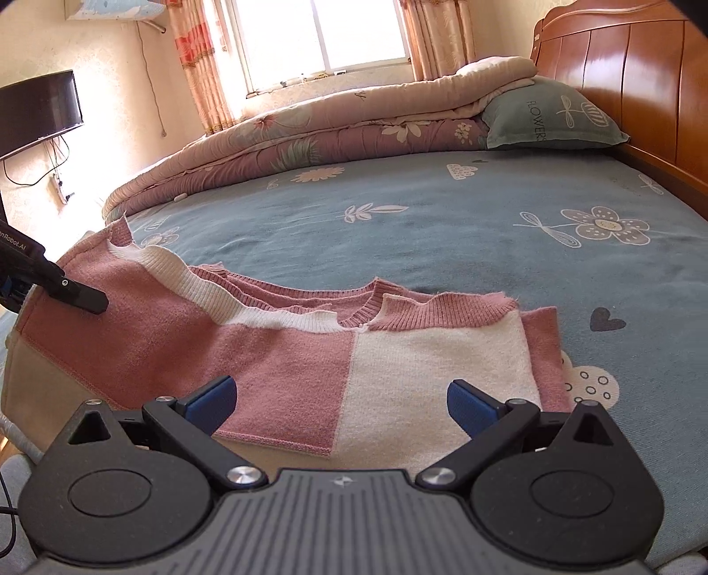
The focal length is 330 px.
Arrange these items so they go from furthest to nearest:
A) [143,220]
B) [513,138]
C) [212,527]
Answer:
1. [143,220]
2. [513,138]
3. [212,527]

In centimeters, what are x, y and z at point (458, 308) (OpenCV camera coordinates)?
(10.2, 0.4, 27.8)

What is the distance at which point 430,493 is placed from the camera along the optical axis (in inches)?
2.08

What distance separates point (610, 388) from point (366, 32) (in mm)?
2816

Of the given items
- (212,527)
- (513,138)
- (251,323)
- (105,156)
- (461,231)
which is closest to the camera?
(212,527)

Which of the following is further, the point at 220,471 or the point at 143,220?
the point at 143,220

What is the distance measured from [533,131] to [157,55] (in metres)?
3.006

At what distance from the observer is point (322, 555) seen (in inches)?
1.50

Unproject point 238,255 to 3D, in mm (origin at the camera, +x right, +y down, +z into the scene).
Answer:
(-177, -83, 539)

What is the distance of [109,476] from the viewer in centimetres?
4.7

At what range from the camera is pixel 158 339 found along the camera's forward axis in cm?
22.8

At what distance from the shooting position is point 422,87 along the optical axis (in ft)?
2.711

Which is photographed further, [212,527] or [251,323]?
[251,323]

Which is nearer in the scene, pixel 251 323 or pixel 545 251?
pixel 251 323

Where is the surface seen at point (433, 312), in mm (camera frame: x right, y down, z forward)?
(81, 8, 283)

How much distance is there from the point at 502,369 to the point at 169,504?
23.1 cm

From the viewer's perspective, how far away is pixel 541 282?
1.008ft

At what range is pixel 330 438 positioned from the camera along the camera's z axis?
0.200m

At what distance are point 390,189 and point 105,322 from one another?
0.568 m

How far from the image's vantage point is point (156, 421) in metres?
0.070

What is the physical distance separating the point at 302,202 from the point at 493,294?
0.517 meters

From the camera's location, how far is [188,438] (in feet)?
0.218

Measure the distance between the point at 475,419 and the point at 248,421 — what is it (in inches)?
6.54
